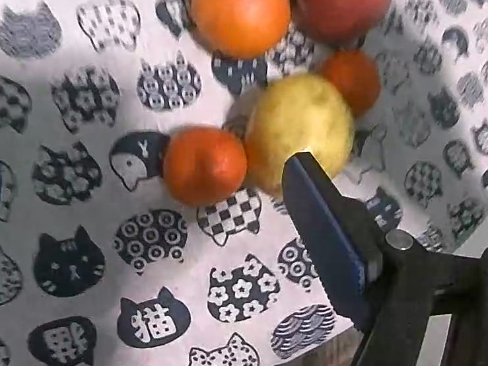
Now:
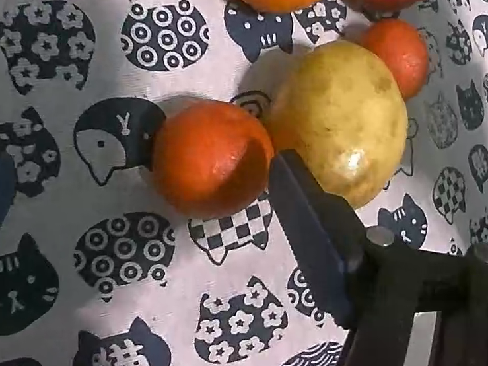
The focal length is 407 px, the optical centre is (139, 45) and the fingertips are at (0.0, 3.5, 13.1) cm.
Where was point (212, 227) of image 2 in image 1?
[215, 218]
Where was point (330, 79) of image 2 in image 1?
[279, 99]
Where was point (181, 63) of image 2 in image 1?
[181, 103]
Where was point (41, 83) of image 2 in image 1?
[85, 125]
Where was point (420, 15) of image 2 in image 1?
[384, 40]
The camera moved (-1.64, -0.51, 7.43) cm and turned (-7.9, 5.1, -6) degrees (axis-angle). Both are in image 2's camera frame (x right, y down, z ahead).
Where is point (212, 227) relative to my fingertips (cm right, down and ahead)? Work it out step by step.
Same point in image 1: (215, 218)
Lens distortion: large, but it has little effect on this depth
Without the rotation = (215, 218) rotated by (7.9, -5.1, 6) degrees = (161, 158)
Parallax in y = 158 - 227 = -69 px
Pixels from centre = 158 - 45 = 113 px
Depth = (focal length · move down - pixels from centre · move ahead) / parallax = (407 · (-0.51) - 113 · 7.43) / (-69) = (-207.57 - 839.59) / (-69) = -1047.16 / (-69) = 15.2 cm
Right of the camera ≈ 3.0 cm
Down from the camera ≈ 7.4 cm
Offset = (right, down, depth) - fingertips = (3.0, 7.4, 15.2) - (0.0, 3.5, 13.1) = (3.0, 3.9, 2.1) cm
If I closed now, would that point be between the fingertips? no
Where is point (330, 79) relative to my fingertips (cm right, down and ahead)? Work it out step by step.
Same point in image 1: (279, 99)
Lens distortion: large, but it has little effect on this depth
Without the rotation = (279, 99) rotated by (7.9, -5.1, 6) degrees = (235, 54)
Parallax in x = 235 - 330 = -95 px
Pixels from centre = 235 - 139 = 96 px
Depth = (focal length · move right - pixels from centre · move ahead) / parallax = (407 · (-1.64) - 96 · 7.43) / (-95) = (-667.48 - 713.28) / (-95) = -1380.76 / (-95) = 14.5 cm
Right of the camera ≈ 7.4 cm
Down from the camera ≈ 1.3 cm
Offset = (right, down, depth) - fingertips = (7.4, 1.3, 14.5) - (0.0, 3.5, 13.1) = (7.4, -2.2, 1.4) cm
If I closed now, would that point be between the fingertips? no
